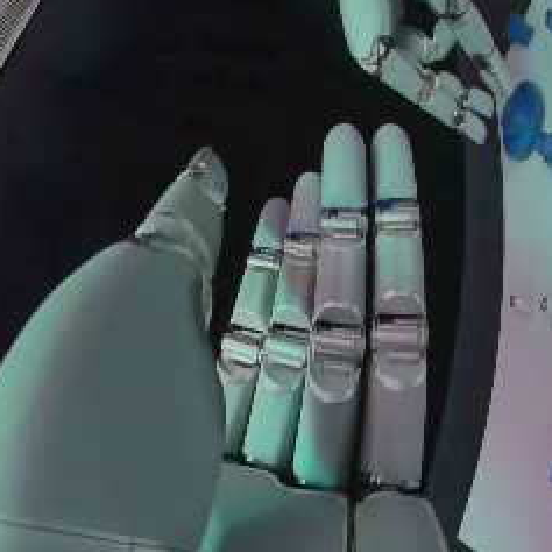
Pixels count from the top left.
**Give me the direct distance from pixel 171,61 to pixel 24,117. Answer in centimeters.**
45.7 centimeters

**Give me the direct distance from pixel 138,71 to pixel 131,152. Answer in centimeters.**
19.5 centimeters

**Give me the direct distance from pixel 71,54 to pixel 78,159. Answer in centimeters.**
32.6 centimeters

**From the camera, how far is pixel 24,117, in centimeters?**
66.9 centimeters

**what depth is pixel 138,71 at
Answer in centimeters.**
67.2 centimeters

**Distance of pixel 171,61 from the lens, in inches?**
26.5 inches

